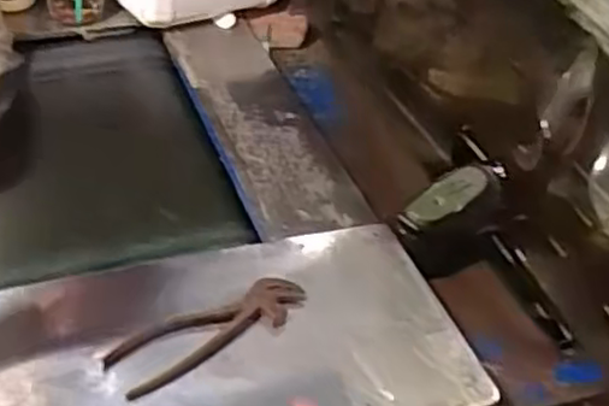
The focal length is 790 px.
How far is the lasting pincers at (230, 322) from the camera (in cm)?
72.7
